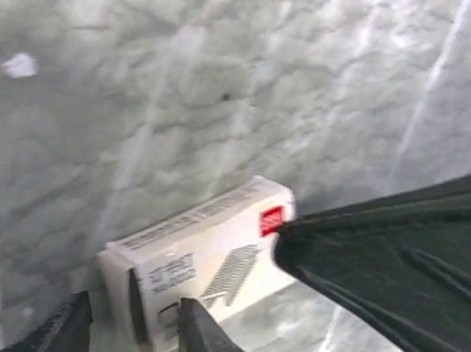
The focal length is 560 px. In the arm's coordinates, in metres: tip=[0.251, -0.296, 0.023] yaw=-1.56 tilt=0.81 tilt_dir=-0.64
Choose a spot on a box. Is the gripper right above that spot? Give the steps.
Box: at (209, 255)
Spot straight below the gripper: (132, 307)
Error right in the picture ≈ 0.021 m
Error up in the picture ≈ 0.013 m
Picture right, in the arm's axes = (cos(yaw), sin(yaw)) = (cos(-1.56), sin(-1.56)) = (0.011, -1.000)
Picture up, in the arm's axes = (-sin(yaw), cos(yaw)) = (1.000, 0.011)
Move = error right × picture right + error up × picture up = 0.021 × (0.011, -1.000) + 0.013 × (1.000, 0.011) = (0.013, -0.021) m
New position = tip + move = (0.251, -0.296) + (0.013, -0.021) = (0.264, -0.317) m
Length of the move = √(0.013² + (-0.021)²) = 0.025 m
Lined up (within 0.02 m)? 0.025 ≥ 0.02, so no
